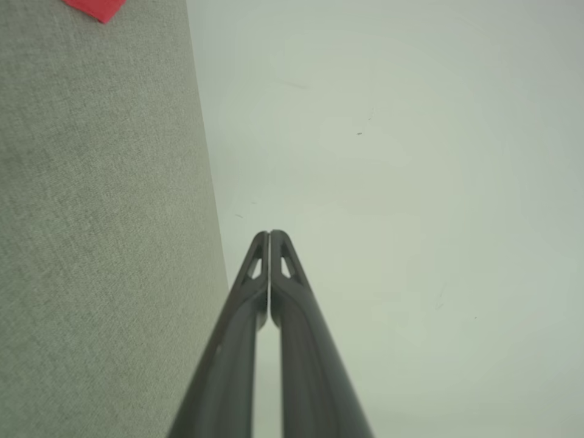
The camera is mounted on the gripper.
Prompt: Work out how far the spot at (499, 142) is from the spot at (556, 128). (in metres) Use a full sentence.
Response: The spot at (499, 142) and the spot at (556, 128) sit about 0.080m from each other.

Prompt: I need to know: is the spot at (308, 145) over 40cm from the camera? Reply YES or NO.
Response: YES

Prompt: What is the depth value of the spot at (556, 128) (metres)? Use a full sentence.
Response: Along the camera's viewing axis, the spot at (556, 128) is 0.460m out.

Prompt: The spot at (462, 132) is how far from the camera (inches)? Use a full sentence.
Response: The distance from the camera to the spot at (462, 132) is 18.7in.

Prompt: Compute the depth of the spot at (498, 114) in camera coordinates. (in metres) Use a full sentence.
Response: The spot at (498, 114) appears at a camera distance of 0.459m.

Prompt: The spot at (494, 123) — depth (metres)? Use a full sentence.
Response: Seen from the camera, the spot at (494, 123) lies at a depth of 0.464m.

